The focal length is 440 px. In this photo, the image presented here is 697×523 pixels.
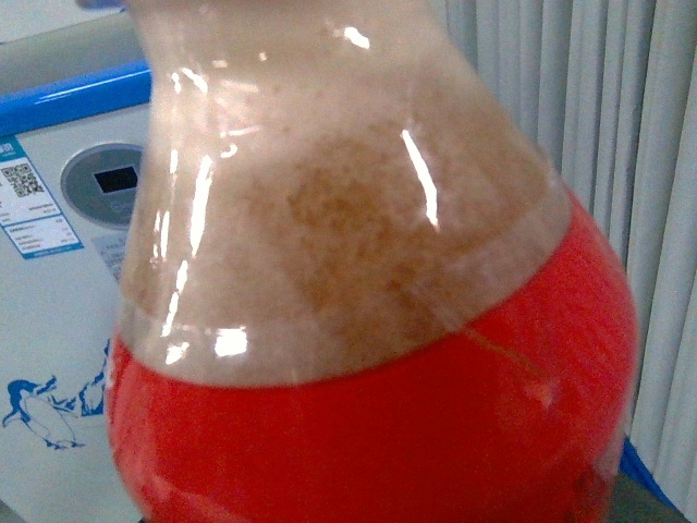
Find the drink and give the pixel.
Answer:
(370,274)

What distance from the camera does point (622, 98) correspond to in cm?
42.4
